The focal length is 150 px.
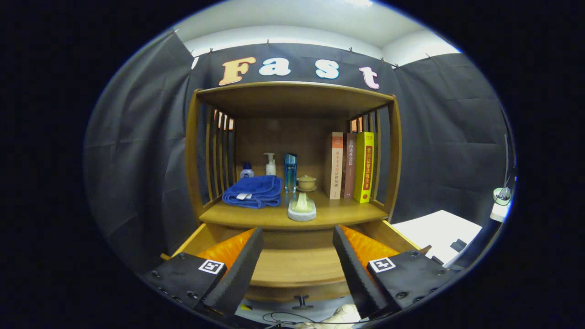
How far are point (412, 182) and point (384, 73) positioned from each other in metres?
1.148

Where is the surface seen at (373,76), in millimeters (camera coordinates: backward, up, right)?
(-897, 916, 657)

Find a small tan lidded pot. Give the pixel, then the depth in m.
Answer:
[306, 183], 0.615 m

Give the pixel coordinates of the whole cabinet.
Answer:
[196, 151]

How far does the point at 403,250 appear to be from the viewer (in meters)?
0.243

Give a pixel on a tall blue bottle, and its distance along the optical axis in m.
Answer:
(290, 171), 0.636 m

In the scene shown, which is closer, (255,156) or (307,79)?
(255,156)

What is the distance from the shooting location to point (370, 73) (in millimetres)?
892

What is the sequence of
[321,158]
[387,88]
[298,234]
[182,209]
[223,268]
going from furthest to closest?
[387,88] > [182,209] > [321,158] > [298,234] > [223,268]

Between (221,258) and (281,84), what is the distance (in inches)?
15.22

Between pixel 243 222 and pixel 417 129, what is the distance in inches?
58.67

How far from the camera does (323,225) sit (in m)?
0.341

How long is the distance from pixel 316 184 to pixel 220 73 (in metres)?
1.162

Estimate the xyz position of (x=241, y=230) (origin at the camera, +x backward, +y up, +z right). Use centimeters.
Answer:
(-48.3, -25.2, -20.4)

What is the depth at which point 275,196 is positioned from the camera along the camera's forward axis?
1.519 feet

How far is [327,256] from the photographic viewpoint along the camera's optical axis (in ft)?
1.157

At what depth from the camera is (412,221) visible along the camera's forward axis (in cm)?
53.9

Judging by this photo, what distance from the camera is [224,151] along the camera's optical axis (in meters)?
0.546

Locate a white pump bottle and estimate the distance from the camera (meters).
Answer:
(270,164), 0.646 meters

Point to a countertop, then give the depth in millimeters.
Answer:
(347, 212), 410 millimeters

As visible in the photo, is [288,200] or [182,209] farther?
[182,209]

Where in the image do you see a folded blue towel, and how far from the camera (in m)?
[253,191], 0.463 m

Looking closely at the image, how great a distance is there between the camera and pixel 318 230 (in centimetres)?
50.6
